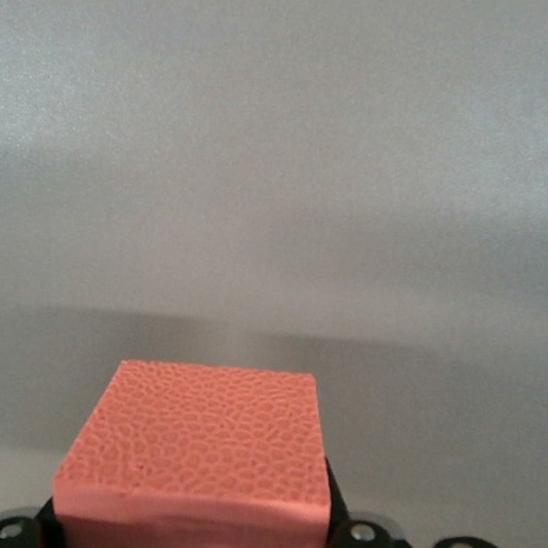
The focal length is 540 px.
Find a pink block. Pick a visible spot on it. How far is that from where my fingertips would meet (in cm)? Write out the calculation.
Where the fingertips would meet: pixel (205, 496), depth ≈ 16.4 cm
Pink block: pixel (193, 487), depth ≈ 11.3 cm
Forward = object depth - fingertip depth = 11.3 - 16.4 = -5.1 cm
Right of the fingertips ≈ 0.1 cm
Down from the fingertips ≈ -2.1 cm
Straight-line distance = sqrt(forward^2 + right^2 + down^2) = sqrt((-5.1)^2 + 0.1^2 + (-2.1)^2) = 5.5 cm
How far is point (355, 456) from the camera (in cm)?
25.9
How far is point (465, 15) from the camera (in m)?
0.212
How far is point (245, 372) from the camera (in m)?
0.162
